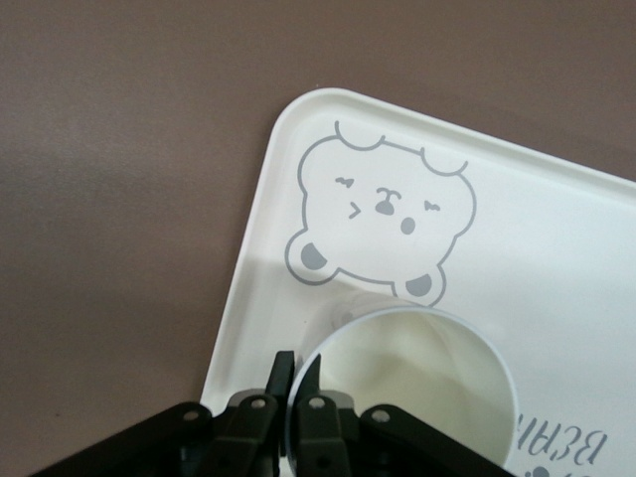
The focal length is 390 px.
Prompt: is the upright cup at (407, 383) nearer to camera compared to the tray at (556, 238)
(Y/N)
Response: Y

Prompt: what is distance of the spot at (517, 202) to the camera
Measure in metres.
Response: Maybe 0.221 metres.

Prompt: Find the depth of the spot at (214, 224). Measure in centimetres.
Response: It's 21.0 centimetres away.

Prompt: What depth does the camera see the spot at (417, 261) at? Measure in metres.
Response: 0.218 metres or so.

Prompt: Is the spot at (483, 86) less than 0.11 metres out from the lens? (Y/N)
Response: N

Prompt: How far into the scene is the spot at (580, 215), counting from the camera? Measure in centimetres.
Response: It's 22.5 centimetres away.

